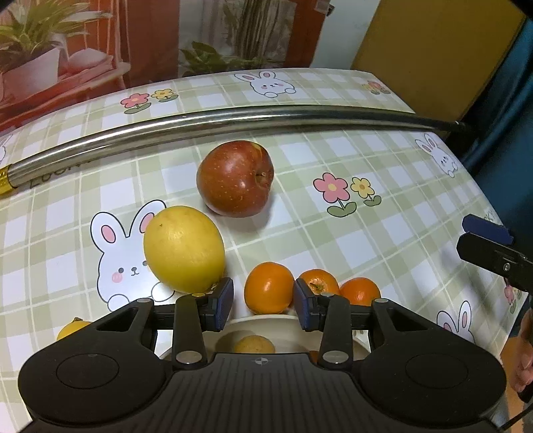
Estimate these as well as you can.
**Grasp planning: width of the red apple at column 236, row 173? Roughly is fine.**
The red apple at column 236, row 173: about 6 centimeters.

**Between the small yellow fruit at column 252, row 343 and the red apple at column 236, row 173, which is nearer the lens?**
The small yellow fruit is nearer the lens.

